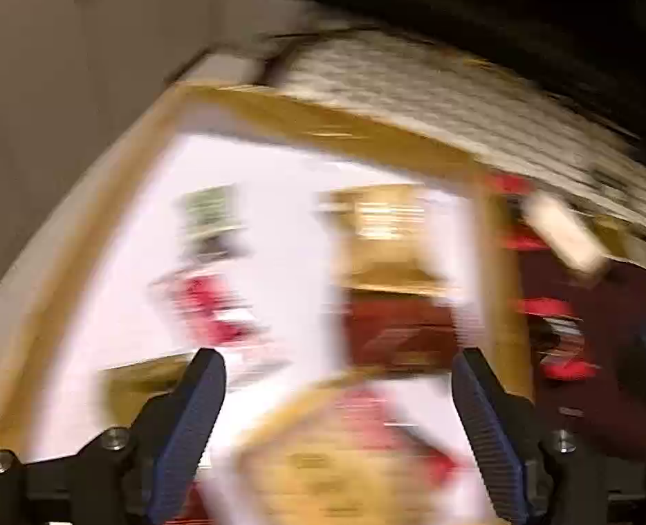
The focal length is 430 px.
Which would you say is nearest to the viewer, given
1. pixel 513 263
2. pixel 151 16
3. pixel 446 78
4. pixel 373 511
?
pixel 373 511

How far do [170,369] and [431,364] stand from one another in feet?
0.431

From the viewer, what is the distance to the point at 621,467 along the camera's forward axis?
66 mm

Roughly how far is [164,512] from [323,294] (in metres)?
0.181

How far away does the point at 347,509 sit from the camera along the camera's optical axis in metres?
0.154

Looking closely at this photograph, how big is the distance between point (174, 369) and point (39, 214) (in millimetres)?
1109

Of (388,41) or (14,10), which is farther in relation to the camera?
(14,10)

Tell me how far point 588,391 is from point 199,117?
338mm

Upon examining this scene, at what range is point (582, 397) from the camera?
23.6cm

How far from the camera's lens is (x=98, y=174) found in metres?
1.168

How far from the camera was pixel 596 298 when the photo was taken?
291 mm

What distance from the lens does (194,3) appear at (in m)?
1.295

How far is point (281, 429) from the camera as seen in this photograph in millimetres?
172

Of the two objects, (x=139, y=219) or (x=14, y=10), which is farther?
(x=14, y=10)

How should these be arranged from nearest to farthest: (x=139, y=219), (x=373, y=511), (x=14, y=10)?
(x=373, y=511)
(x=139, y=219)
(x=14, y=10)

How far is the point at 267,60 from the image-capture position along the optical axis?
378mm

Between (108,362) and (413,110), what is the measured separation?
11.48 inches

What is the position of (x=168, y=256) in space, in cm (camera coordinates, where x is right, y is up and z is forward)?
(-9.0, 0.3, 23.6)

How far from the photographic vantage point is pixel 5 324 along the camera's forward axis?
0.867 m

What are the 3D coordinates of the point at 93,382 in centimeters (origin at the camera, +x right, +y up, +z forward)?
(-11.5, -6.1, 18.5)

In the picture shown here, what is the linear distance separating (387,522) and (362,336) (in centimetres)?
9.0

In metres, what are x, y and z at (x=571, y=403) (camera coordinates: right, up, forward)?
(0.160, -0.093, 0.232)

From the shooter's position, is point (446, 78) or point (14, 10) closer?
point (446, 78)
